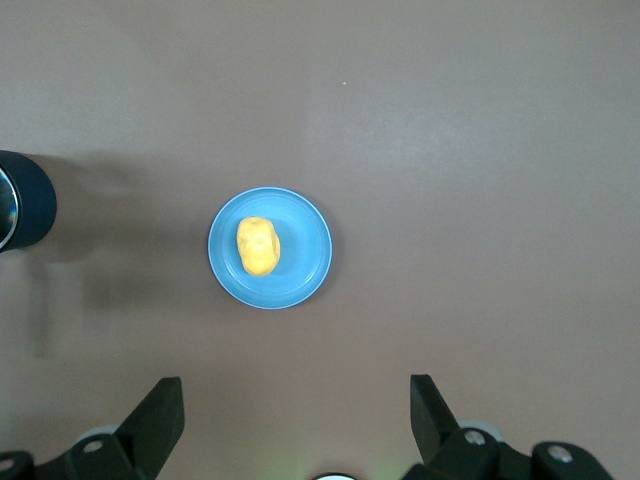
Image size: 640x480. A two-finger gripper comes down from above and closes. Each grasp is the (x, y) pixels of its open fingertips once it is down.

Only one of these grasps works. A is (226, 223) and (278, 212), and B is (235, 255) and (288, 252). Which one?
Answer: B

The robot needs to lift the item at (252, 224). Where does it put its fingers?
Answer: [[235, 249], [286, 240]]

